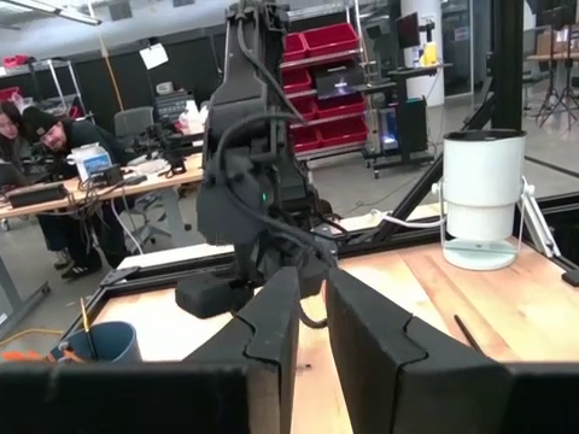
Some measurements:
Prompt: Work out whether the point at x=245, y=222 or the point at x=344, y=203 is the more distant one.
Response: The point at x=344, y=203 sits farther back.

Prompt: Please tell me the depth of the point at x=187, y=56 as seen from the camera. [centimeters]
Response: It's 377 centimeters away.

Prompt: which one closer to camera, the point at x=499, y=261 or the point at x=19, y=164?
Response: It looks like the point at x=499, y=261 is nearer.

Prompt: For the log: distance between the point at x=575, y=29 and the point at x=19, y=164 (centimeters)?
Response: Estimated: 557 centimeters.

